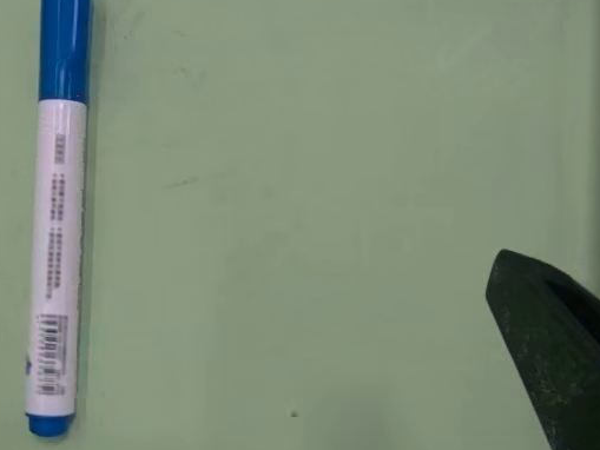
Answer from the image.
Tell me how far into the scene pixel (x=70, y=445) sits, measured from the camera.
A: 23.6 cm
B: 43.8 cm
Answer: A
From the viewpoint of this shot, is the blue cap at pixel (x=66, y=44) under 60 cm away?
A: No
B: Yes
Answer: B
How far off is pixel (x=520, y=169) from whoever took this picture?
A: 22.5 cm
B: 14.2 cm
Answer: A
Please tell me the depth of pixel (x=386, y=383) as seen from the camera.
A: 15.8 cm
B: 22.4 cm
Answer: B
